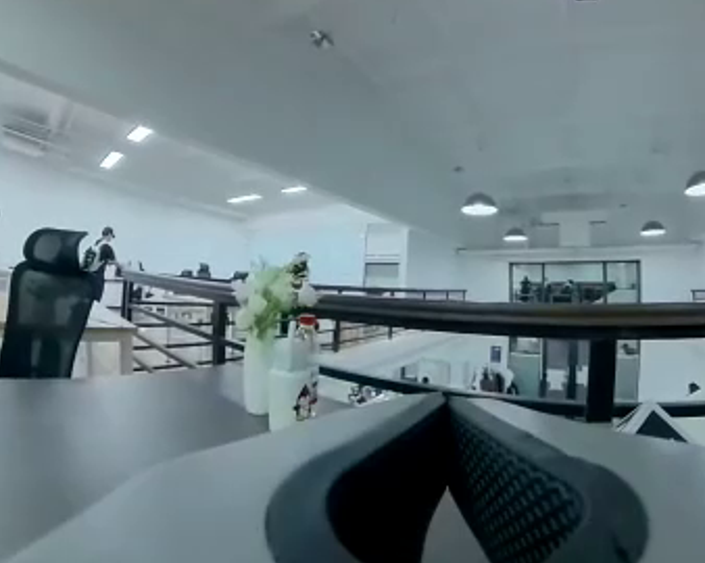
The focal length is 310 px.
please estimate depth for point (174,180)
18.8 feet
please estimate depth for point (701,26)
3.5 feet
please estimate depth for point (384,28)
8.2 feet
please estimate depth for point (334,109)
11.3 feet
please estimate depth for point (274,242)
22.6 feet
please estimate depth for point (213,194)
20.8 feet
